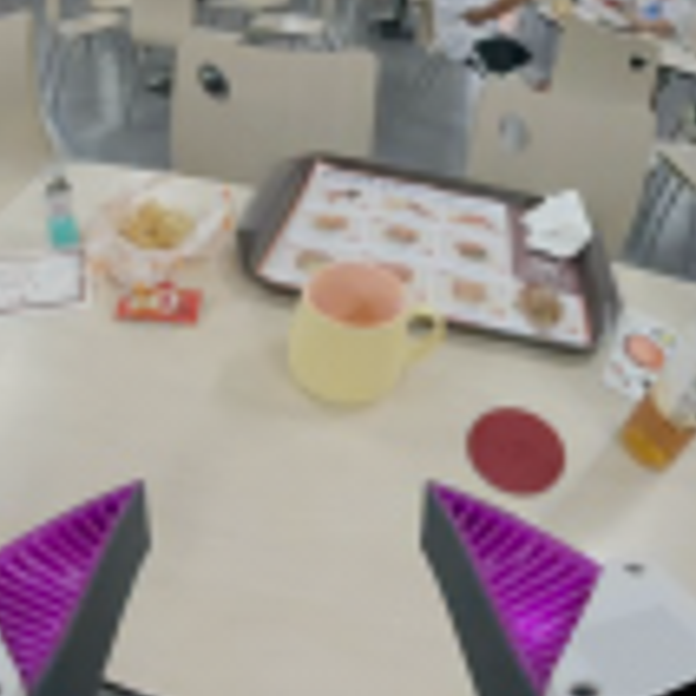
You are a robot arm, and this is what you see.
At which pixel can you see an orange tint, and how far away, in millimetres? Write 'absent' for anything that's not in the picture.
(659, 436), 445 mm
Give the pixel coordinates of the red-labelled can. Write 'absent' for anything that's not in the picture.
absent
What is the distance between pixel (364, 600) and the patterned liner at (423, 246), measured point to point? Tell me briefly. Write 'absent' for anything that's not in the picture.
About 420 mm.
Who is nearer to the camera, pixel (233, 541) or pixel (640, 476)? Answer in a sentence.
That would be pixel (233, 541).
